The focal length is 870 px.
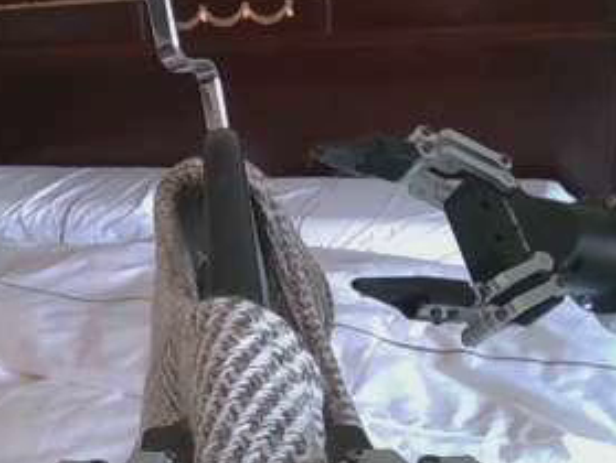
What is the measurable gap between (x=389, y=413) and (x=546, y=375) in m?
0.20

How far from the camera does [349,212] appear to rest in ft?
5.63

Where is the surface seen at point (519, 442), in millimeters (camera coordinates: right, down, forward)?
(225, 227, 964)

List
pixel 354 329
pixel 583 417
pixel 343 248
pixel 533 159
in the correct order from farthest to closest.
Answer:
pixel 533 159 → pixel 343 248 → pixel 354 329 → pixel 583 417

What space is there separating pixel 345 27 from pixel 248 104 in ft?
0.99

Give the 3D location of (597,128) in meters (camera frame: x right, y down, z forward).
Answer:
(0.597, -0.213, 1.900)

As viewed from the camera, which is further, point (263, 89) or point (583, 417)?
point (263, 89)

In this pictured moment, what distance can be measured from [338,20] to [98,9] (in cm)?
62.8

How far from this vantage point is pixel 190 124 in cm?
216.7

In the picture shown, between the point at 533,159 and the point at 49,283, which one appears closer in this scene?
the point at 49,283

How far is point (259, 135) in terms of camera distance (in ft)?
6.99

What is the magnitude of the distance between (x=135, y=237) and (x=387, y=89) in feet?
2.16

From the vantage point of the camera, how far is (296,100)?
6.815 ft

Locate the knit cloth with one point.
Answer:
[252, 389]

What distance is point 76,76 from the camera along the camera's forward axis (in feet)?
7.35

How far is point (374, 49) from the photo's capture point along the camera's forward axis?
1989mm

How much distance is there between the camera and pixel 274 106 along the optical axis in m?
2.10

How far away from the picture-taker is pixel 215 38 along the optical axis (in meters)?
2.10
